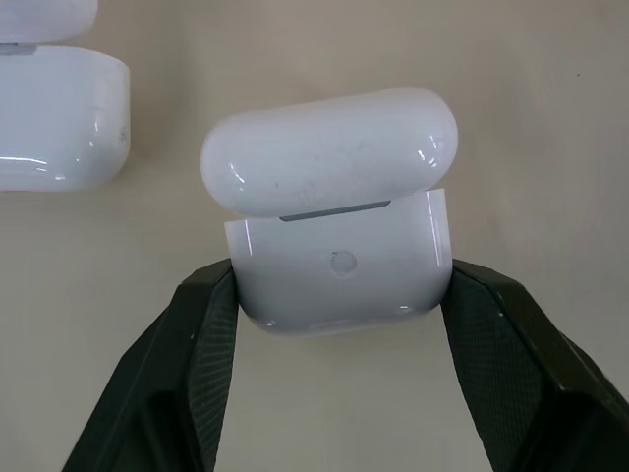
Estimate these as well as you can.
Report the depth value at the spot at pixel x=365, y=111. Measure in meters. 0.073 meters
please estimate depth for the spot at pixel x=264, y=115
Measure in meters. 0.077 meters
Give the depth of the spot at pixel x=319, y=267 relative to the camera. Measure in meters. 0.085 meters
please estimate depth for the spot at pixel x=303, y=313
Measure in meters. 0.086 meters
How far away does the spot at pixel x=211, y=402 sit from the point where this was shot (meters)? 0.069 meters
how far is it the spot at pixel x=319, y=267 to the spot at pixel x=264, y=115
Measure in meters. 0.034 meters
